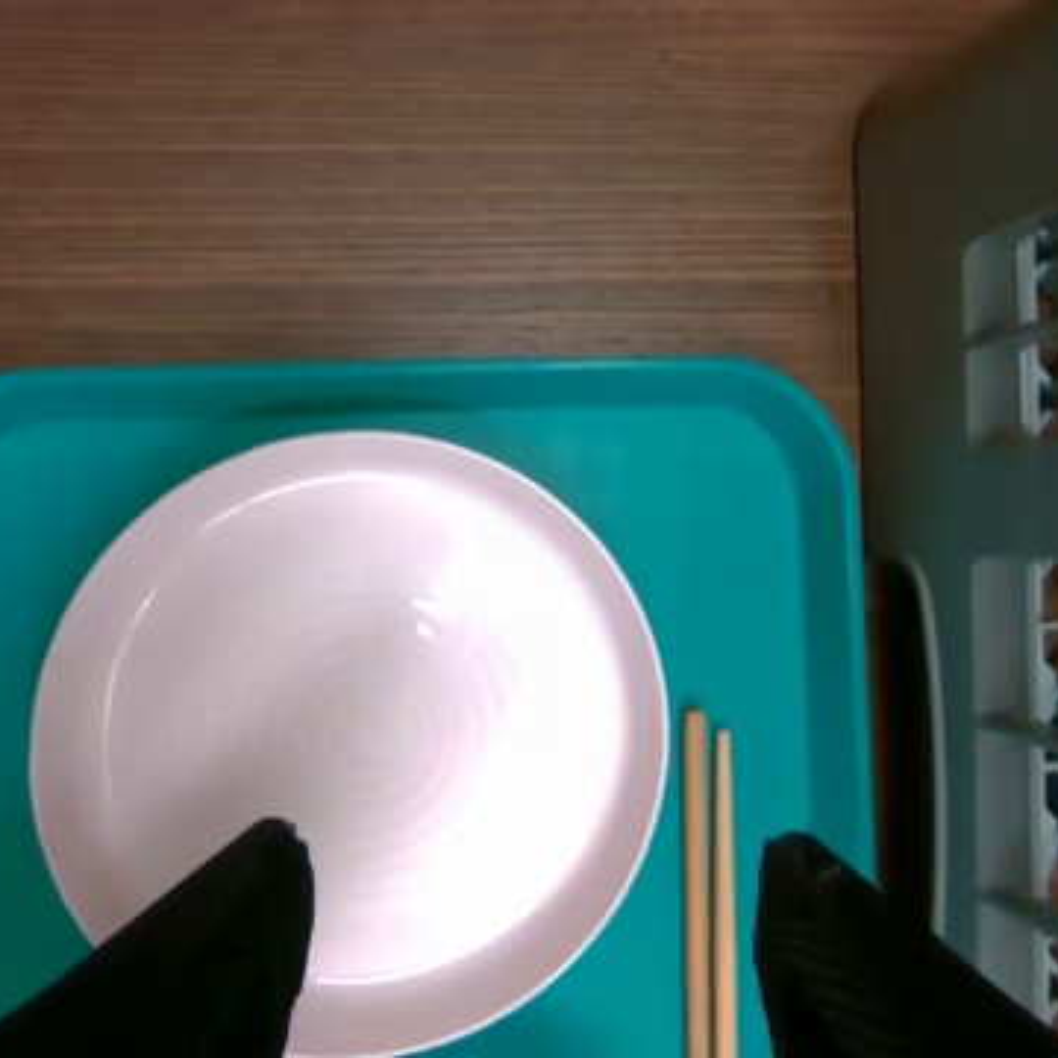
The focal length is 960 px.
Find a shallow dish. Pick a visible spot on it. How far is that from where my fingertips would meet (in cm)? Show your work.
Where the fingertips would meet: pixel (527, 868), depth ≈ 9.5 cm
Shallow dish: pixel (348, 709), depth ≈ 29.6 cm
Forward = object depth − fingertip depth = 29.6 − 9.5 = 20.1 cm
Right of the fingertips ≈ -5.8 cm
Down from the fingertips ≈ 2.2 cm
Straight-line distance = √(forward² + right² + down²) = √(20.1² + (-5.8)² + 2.2²) = 21.0 cm
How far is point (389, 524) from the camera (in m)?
0.295
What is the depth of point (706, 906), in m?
0.319
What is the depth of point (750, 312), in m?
0.331
